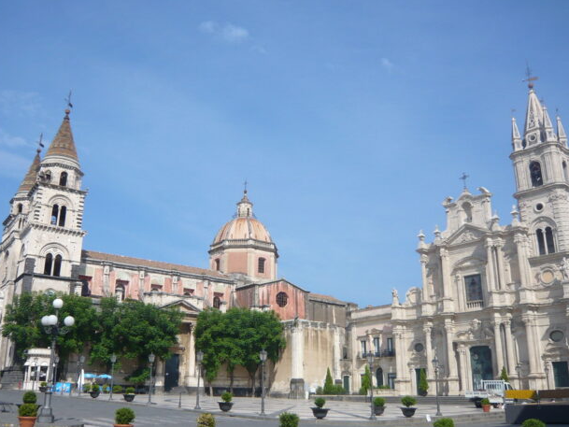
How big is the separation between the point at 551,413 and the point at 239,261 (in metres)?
41.6

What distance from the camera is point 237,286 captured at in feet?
192

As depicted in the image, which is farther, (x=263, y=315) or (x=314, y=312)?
(x=314, y=312)

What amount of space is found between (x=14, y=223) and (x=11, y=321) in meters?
15.9

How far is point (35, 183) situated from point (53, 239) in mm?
5293

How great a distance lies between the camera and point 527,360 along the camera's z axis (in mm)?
40345

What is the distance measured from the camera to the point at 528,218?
44205 mm

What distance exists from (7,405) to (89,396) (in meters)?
14.4

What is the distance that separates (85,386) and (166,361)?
28.8 ft

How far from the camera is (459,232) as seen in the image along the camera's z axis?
1859 inches

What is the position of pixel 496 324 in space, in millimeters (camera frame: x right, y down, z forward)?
(15859, 8318, 42122)

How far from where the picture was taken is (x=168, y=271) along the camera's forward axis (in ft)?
181

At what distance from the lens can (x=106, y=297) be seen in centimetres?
4578

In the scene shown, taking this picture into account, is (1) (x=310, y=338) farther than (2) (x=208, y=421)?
Yes

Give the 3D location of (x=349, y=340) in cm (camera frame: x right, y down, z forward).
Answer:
(632, 1230, 5442)

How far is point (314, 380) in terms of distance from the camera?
168 feet

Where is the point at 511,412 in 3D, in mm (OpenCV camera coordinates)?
(8949, 7846, 22202)

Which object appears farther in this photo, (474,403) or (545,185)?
(545,185)

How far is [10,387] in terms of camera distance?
1612 inches

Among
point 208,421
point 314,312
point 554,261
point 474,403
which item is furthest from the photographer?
point 314,312

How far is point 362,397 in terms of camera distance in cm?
4248

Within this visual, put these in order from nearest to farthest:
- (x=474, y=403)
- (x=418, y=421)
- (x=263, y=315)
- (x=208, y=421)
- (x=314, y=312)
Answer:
(x=208, y=421), (x=418, y=421), (x=474, y=403), (x=263, y=315), (x=314, y=312)

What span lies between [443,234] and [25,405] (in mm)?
39486
